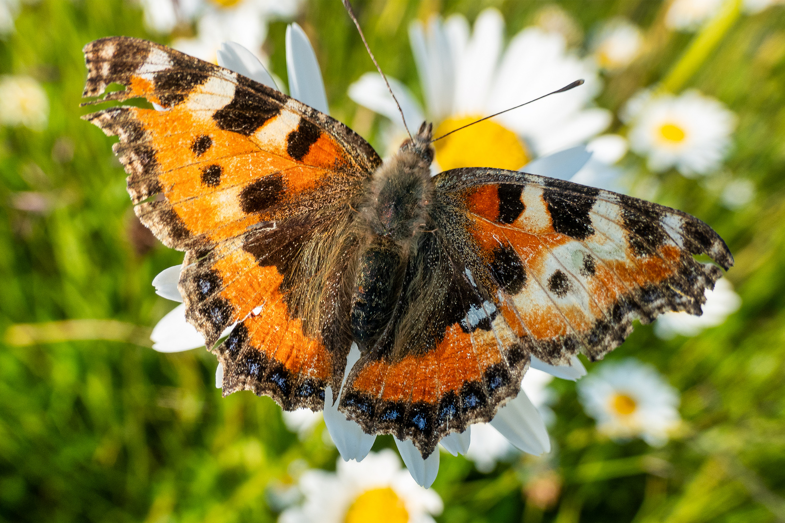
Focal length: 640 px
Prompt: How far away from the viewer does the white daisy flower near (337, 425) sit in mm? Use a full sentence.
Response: In this image, the depth of the white daisy flower near (337, 425) is roughly 48 mm.

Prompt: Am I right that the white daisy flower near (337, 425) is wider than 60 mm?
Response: No

